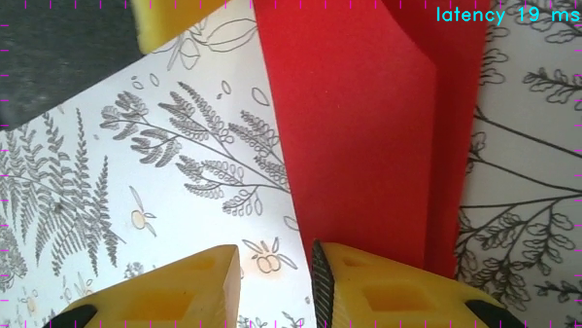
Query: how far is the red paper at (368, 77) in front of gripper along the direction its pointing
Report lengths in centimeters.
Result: 1.0 cm
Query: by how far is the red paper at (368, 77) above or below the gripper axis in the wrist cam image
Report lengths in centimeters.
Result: 4.4 cm up
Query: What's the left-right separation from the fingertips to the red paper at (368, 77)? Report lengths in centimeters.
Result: 2.0 cm to the right
